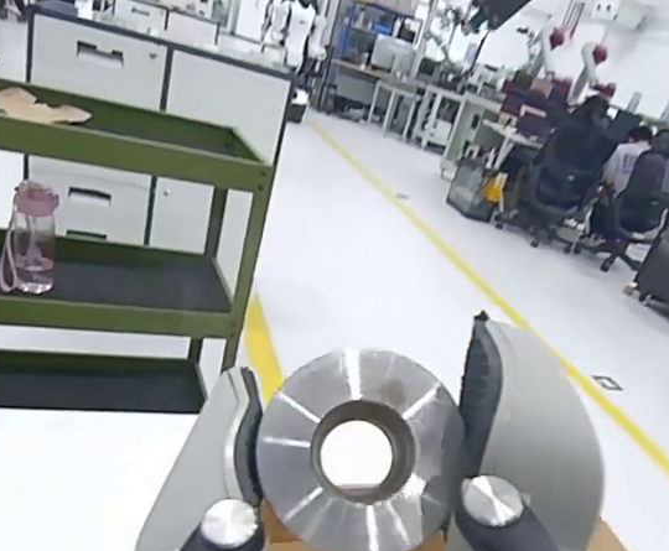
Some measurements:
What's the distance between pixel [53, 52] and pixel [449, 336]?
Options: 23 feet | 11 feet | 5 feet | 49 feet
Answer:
5 feet
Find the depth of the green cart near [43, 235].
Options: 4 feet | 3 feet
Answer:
4 feet
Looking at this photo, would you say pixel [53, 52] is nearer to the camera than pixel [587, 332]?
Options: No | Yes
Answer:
Yes
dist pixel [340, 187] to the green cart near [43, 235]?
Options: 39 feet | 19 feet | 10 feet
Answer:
10 feet
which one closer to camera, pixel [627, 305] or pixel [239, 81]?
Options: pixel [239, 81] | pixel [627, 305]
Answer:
pixel [239, 81]
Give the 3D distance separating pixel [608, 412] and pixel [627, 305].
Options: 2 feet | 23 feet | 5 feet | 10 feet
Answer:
5 feet
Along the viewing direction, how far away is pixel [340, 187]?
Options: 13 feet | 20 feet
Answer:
13 feet
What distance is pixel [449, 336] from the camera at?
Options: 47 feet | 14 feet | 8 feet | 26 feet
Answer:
8 feet
